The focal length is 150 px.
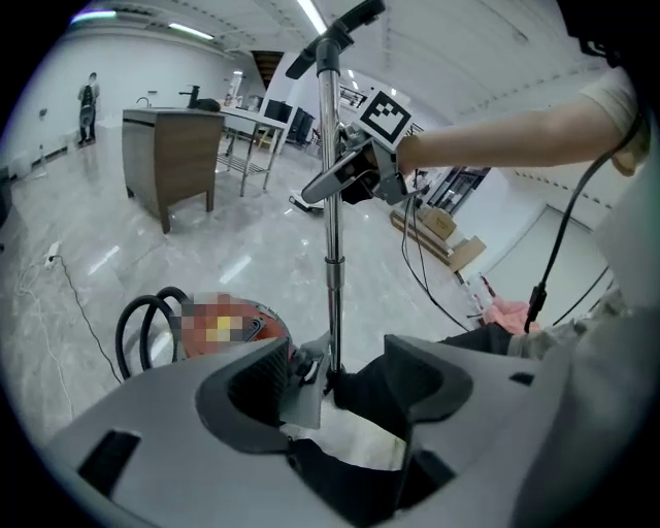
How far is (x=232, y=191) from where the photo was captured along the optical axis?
140.3 cm

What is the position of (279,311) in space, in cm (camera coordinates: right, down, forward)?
(-30.2, 27.5, 82.8)

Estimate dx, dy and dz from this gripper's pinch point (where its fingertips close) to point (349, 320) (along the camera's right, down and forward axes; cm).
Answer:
(9.5, 33.2, 90.0)

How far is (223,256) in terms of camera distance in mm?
880

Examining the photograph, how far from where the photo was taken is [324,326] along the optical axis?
89.9 centimetres

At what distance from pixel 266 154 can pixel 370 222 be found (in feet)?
9.496

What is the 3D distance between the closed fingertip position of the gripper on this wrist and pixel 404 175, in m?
0.253

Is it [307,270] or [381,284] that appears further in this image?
[381,284]

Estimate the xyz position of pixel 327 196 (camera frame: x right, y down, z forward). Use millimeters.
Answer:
(-10, -100, 223)

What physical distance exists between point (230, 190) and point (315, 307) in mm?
1507

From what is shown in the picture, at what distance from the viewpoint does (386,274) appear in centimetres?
163.6

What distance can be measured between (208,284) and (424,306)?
1.932 meters

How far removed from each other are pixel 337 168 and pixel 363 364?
98.3cm

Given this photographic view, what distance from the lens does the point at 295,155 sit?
3.446 m

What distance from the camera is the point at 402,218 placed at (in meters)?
3.405

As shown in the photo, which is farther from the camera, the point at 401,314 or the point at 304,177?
the point at 304,177

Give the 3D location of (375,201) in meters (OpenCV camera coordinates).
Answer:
(1.028, -1.505, 3.596)

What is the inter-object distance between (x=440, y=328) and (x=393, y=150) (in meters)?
1.884

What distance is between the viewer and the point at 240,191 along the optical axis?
1.376 meters

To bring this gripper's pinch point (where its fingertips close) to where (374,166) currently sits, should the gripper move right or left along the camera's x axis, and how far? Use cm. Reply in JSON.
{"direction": "right", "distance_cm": 5.0}

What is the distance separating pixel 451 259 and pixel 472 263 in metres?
0.590

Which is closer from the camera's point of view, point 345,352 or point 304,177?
point 345,352

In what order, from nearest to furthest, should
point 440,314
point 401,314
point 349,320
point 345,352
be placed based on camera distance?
point 345,352 < point 349,320 < point 401,314 < point 440,314

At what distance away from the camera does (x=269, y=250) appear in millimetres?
1114

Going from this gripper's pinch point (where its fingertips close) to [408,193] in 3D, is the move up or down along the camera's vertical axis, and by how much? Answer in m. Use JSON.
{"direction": "up", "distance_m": 0.167}

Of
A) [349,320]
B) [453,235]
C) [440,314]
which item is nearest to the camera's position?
[349,320]

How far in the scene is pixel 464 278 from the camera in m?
2.884
